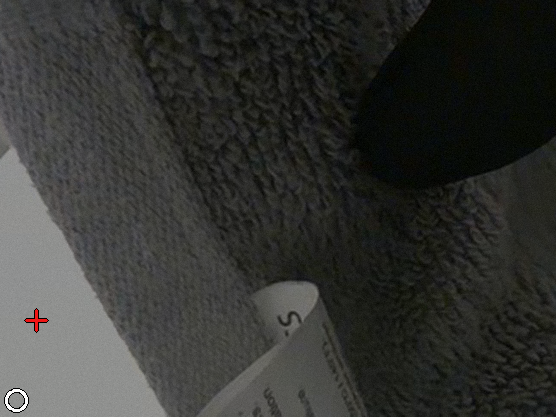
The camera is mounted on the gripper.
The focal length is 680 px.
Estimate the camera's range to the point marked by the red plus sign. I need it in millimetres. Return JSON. {"result_mm": 308}
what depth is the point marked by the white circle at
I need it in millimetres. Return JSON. {"result_mm": 279}
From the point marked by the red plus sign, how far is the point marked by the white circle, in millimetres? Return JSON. {"result_mm": 40}
